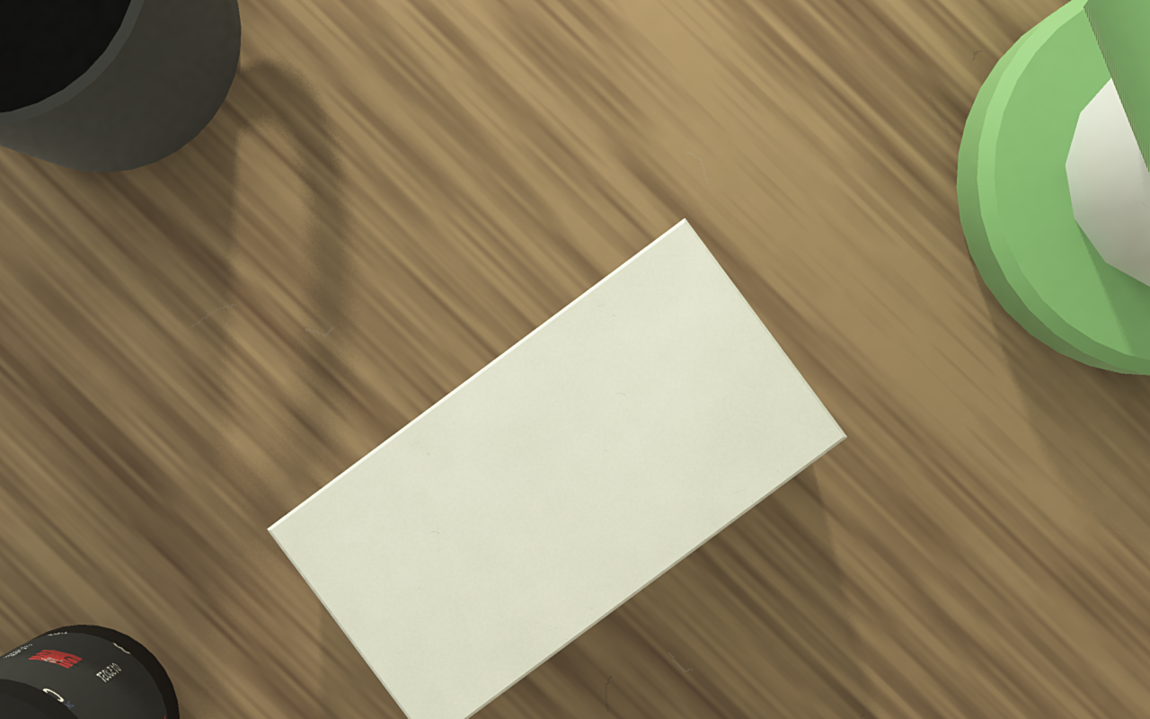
(1) How much distance separates the camera from the box at <558, 481>?
a: 0.442 metres
b: 0.723 metres
Solution: a
(2) Tell me the distance between the box at <558, 481> and the point at <830, 72>.
a: 0.172 metres
b: 0.086 metres
Solution: a
(3) Depth reading at the point at <400, 432>?
a: 0.860 metres
b: 0.443 metres
c: 0.117 metres
d: 0.228 metres
Solution: b
